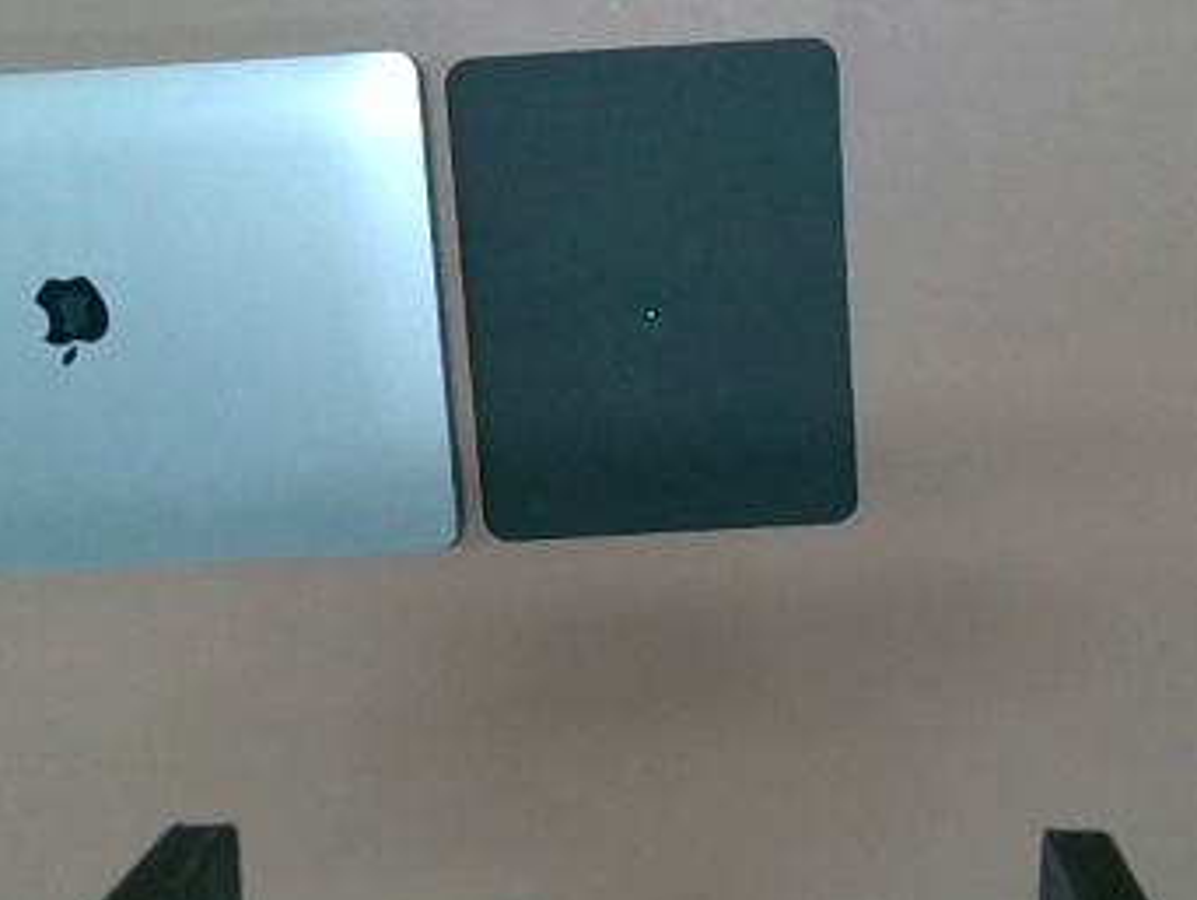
40 cm of clearance, enough for the mat at [649, 285]?
=> Yes
Give me the depth of the laptop at [78, 309]. Use centimeters.
=> Around 57.0 cm
Taking depth into account, what's the distance between the laptop at [78, 309] and the mat at [649, 285] (centimeters)?
=> Around 24.1 cm
Depth estimate for the mat at [649, 285], please. Use centimeters.
=> Around 57.3 cm
